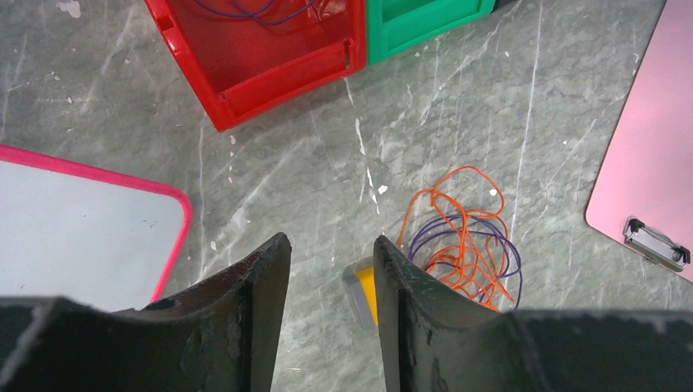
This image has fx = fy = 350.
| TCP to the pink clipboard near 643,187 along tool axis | 17.3 cm |
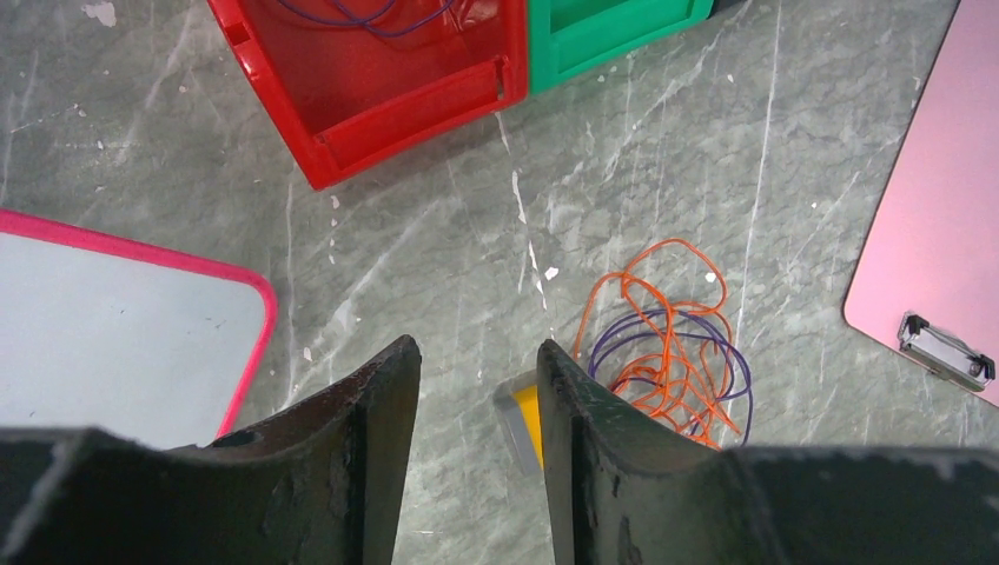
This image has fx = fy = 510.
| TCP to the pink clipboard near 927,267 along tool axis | 17.5 cm |
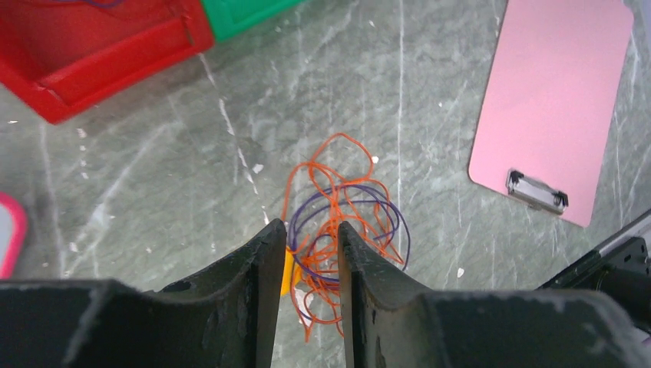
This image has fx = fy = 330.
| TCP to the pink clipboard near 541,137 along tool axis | 21.8 cm |
